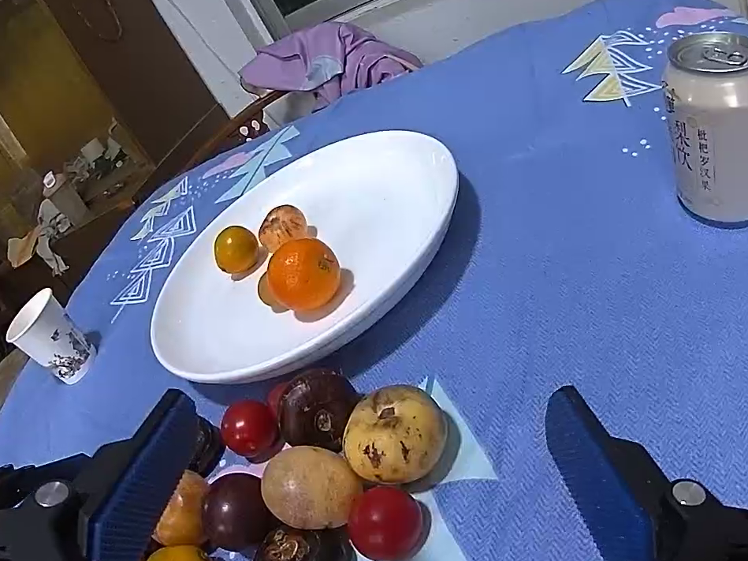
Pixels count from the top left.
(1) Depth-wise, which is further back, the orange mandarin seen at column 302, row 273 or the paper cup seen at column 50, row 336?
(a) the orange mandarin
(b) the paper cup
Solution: b
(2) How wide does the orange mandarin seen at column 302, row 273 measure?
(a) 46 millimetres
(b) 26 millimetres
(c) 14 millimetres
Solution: a
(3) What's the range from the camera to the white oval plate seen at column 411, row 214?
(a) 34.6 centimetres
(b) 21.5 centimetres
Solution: a
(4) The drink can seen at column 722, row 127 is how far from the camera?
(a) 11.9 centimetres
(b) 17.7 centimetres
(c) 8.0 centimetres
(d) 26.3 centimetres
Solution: b
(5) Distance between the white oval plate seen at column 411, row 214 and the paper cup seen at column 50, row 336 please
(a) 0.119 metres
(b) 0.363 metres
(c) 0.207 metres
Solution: b
